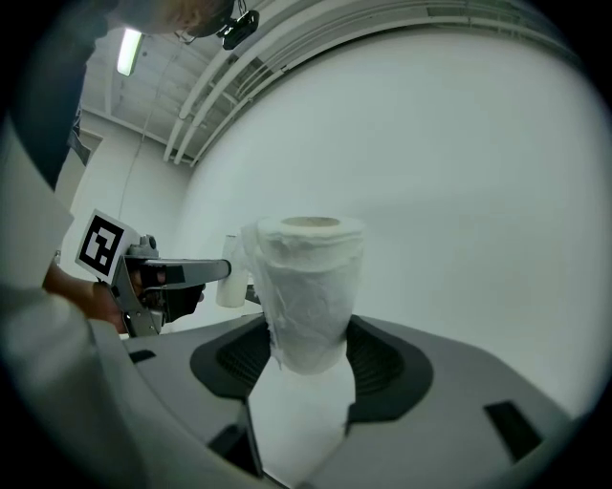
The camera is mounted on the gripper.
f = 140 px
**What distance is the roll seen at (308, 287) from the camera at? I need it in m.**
The range from the camera to the roll seen at (308, 287) is 0.068 m.

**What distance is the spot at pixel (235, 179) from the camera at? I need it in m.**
The range from the camera to the spot at pixel (235, 179) is 0.636 m.

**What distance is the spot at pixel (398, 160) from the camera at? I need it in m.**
The range from the camera to the spot at pixel (398, 160) is 0.247 m.

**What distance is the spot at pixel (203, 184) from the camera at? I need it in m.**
The range from the camera to the spot at pixel (203, 184) is 1.067 m.

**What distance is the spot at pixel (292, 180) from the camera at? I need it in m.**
The range from the camera to the spot at pixel (292, 180) is 0.400 m.

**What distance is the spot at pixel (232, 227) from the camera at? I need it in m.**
The range from the camera to the spot at pixel (232, 227) is 0.535 m.

